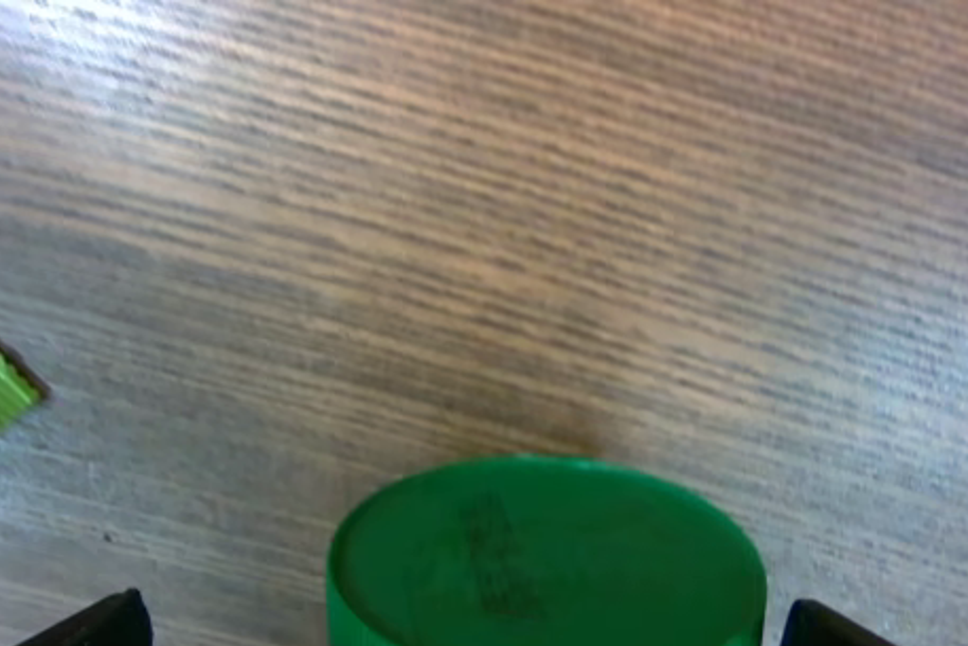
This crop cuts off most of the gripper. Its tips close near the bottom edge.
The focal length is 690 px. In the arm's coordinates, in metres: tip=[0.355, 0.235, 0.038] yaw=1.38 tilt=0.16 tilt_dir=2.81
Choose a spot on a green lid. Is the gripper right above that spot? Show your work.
Green lid: at (547, 585)
Where the gripper would land: (462, 631)
Gap right in the picture ≈ 0.012 m
Gap up in the picture ≈ 0.006 m
Picture right, in the arm's axes = (cos(yaw), sin(yaw)) = (cos(1.38), sin(1.38)) = (0.190, 0.982)
Picture up, in the arm's axes = (-sin(yaw), cos(yaw)) = (-0.982, 0.190)
Move = gap right · picture right + gap up · picture up = 0.012 · (0.190, 0.982) + 0.006 · (-0.982, 0.190) = (-0.004, 0.013) m
New position = tip + move = (0.355, 0.235) + (-0.004, 0.013) = (0.351, 0.248) m
Distance to move = √((-0.004)² + 0.013²) = 0.014 m
Lined up (within 0.02 m)? 0.014 < 0.02, so yes
